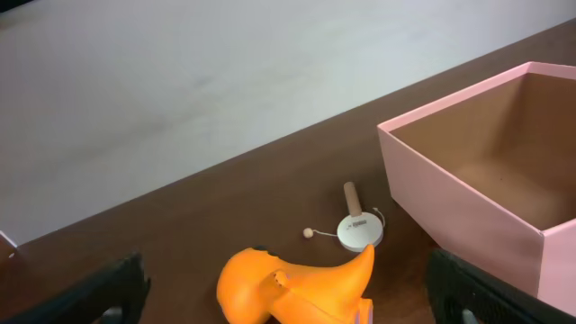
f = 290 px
> Which side of centre, right or left, is the only one the part of the box located at (479,149) is present in?
[A] right
[B] left
[A] right
> Suppose a depth sensor's output is colored so far things are bright and near things are dark. Which of the white disc or the orange toy shows up brighter?
[A] the white disc
[B] the orange toy
[A] the white disc
